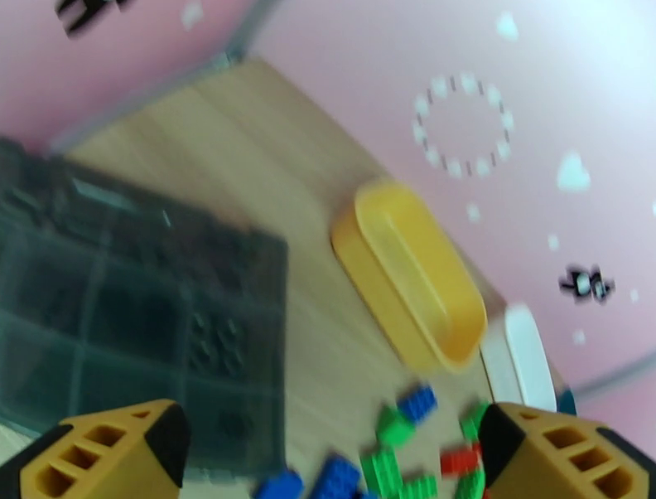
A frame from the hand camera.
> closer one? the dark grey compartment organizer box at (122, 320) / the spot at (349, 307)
the dark grey compartment organizer box at (122, 320)
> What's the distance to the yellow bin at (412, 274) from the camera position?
48.8 centimeters
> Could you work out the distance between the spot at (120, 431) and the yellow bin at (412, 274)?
45.6 centimeters
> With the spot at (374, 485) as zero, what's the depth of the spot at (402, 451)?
5.6 centimeters
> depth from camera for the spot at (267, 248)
28.4 centimeters
